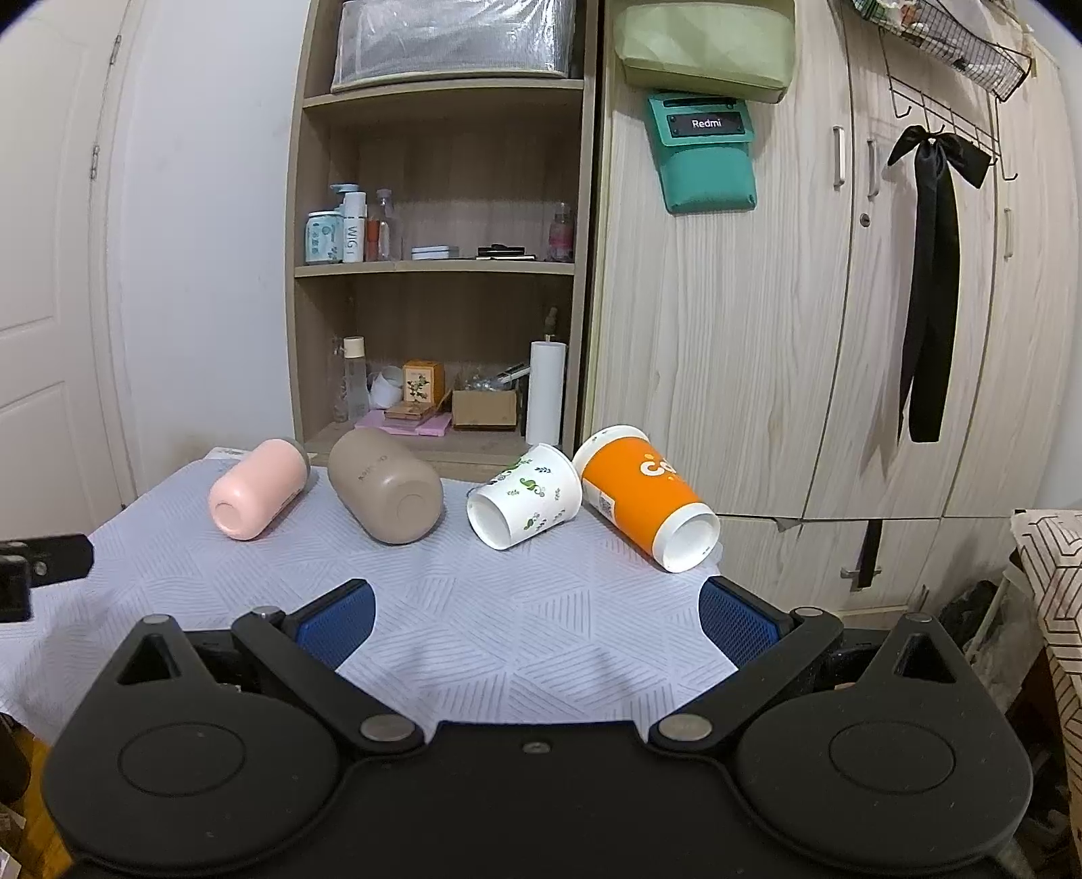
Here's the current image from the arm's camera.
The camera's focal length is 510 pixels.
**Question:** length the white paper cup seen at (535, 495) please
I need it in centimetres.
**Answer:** My estimate is 9.9 cm.

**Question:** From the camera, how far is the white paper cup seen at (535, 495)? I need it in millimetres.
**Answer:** Looks like 407 mm.

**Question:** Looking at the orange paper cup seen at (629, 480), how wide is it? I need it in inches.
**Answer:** 2.7 in

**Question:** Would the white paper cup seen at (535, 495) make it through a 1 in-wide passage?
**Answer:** No.

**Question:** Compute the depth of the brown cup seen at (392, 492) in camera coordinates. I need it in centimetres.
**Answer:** Maybe 38.1 cm.

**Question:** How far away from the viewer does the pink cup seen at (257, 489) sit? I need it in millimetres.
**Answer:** Roughly 383 mm from the viewpoint.

